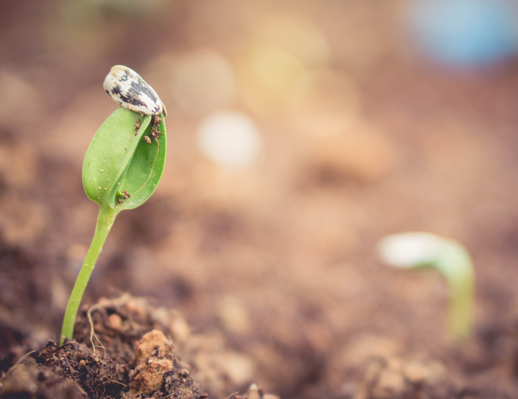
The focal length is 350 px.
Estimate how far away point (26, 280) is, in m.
0.094
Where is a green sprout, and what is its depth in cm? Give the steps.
Position in the image: (119, 171)
Edge pixels: (61, 343), (146, 83)
Size in the image = √((146 - 61)² + (343 - 83)²) = 274 px
Real size ≈ 4.9 cm
Depth = focal length × real size / size in the image = 350 × 4.9 / 274 = 6.3 cm
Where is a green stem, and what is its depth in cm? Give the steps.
Position in the image: (86, 270)
Edge pixels: (59, 344), (109, 207)
Size in the image = √((109 - 59)² + (344 - 207)²) = 146 px
Real size ≈ 2.8 cm
Depth = focal length × real size / size in the image = 350 × 2.8 / 146 = 6.7 cm
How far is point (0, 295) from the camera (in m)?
0.088
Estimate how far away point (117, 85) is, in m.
0.059
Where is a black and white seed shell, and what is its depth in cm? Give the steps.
Position in the image: (132, 91)
Edge pixels: (108, 73), (165, 115)
Size in the image = √((165 - 108)² + (115 - 73)²) = 71 px
Real size ≈ 1.2 cm
Depth = focal length × real size / size in the image = 350 × 1.2 / 71 = 5.9 cm
